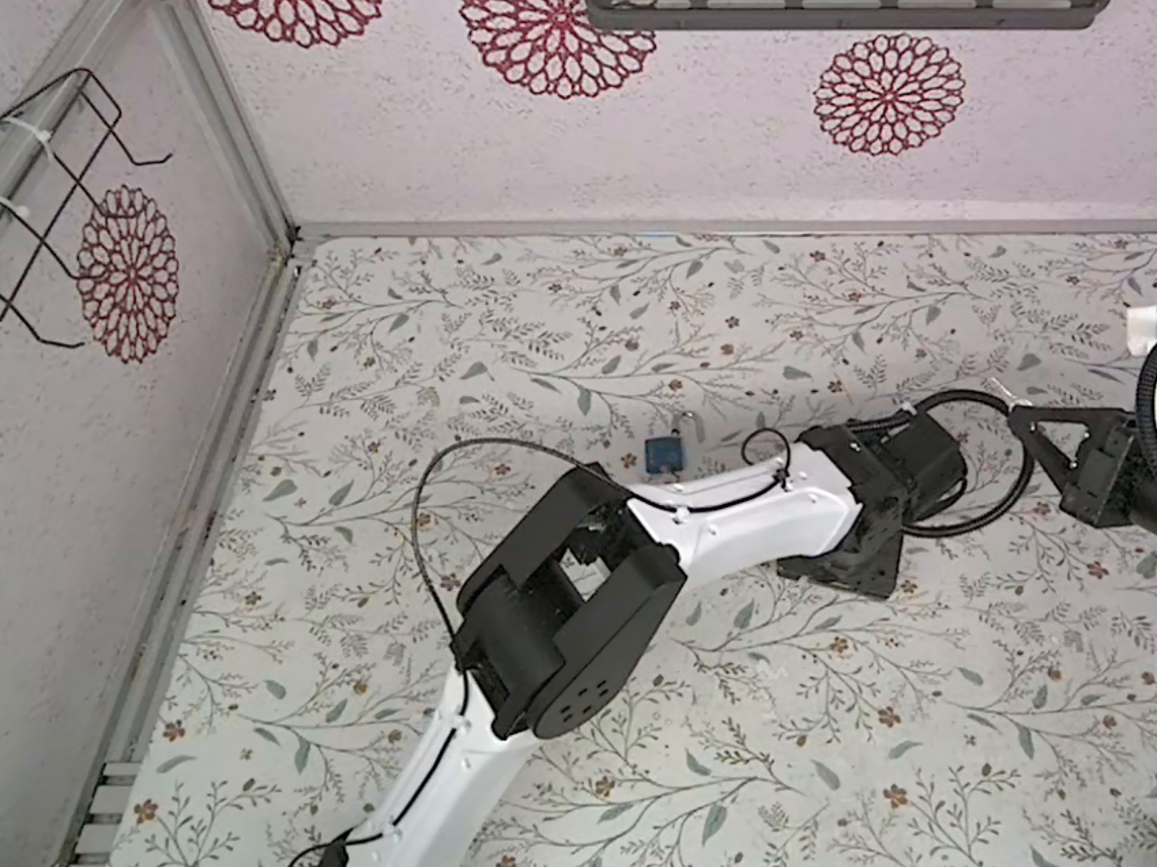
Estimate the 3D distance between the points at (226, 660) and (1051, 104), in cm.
102.1
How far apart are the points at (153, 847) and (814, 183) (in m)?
0.927
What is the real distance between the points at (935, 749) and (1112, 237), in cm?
67.3
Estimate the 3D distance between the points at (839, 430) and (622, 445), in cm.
36.3
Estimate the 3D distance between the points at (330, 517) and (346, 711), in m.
0.197
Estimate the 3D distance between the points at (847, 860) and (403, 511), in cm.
51.5
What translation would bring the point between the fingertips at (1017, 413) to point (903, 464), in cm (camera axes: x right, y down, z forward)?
-6.9, 4.4, 5.9
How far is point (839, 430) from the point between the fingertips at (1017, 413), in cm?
12.5
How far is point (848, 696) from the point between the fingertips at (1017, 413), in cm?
32.4
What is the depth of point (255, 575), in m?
0.949
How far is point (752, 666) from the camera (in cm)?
89.4
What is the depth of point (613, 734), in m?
0.858
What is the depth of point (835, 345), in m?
1.132
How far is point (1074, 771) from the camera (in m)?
0.836
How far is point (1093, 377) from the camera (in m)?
1.097
